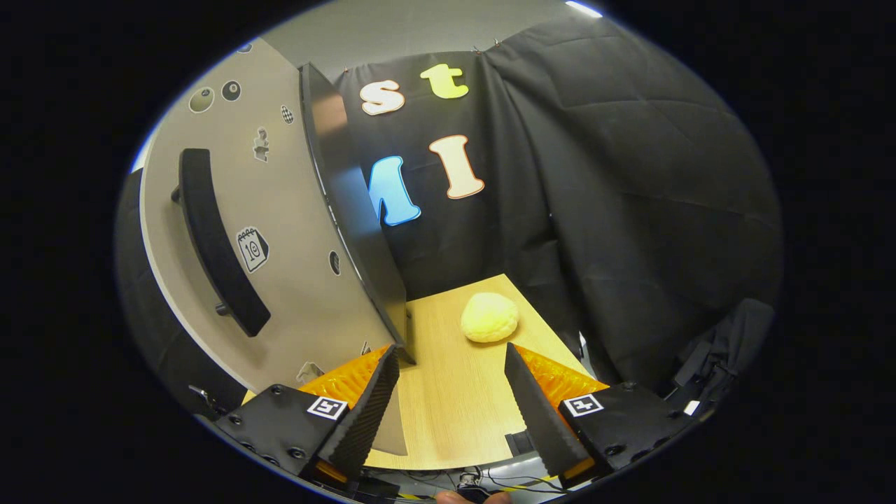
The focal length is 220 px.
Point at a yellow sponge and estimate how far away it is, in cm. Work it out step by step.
Location: (490, 317)
Endpoints: (461, 317), (519, 317)
Apparent size = 519 - 461 = 58 px
True size ≈ 15.8 cm
Depth = focal length * true size / apparent size = 220 * 15.8 / 58 = 59.9 cm
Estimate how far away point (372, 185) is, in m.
0.77
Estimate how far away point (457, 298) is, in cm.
84.3
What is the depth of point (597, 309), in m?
0.68
